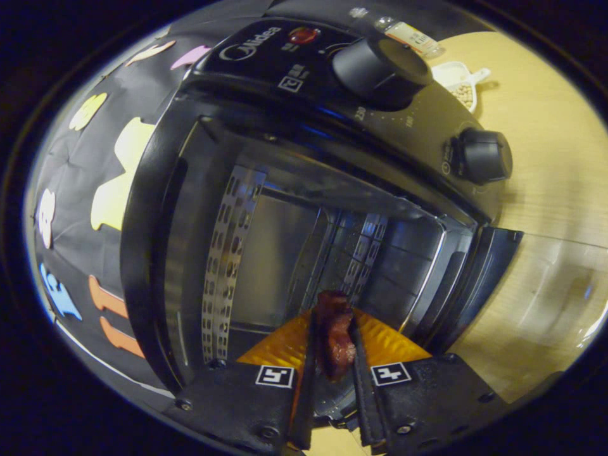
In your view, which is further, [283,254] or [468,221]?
[283,254]

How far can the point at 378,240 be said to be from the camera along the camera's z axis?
177mm

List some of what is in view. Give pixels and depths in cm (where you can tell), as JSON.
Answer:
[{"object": "black toaster oven", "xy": [275, 190], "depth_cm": 26.8}, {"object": "wooden table", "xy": [560, 158]}]

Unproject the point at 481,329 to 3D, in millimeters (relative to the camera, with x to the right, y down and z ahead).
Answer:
(122, 84, 83)

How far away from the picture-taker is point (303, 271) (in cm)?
28.3

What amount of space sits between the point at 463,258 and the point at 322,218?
0.664ft

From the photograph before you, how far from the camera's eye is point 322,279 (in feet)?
0.80

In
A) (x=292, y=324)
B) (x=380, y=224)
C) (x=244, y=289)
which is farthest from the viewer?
(x=244, y=289)

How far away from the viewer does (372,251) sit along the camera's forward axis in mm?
181

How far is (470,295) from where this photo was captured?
8.7 centimetres

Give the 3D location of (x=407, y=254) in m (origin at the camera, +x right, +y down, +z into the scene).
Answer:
(0.078, 0.024, 0.140)

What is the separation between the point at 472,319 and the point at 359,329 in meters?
0.07

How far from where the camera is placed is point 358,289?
0.18m

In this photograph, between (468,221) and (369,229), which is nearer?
(468,221)

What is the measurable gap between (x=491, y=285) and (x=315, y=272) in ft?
0.69

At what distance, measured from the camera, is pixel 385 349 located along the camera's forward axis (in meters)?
0.07

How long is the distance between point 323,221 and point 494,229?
0.707ft

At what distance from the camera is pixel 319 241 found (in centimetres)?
27.5
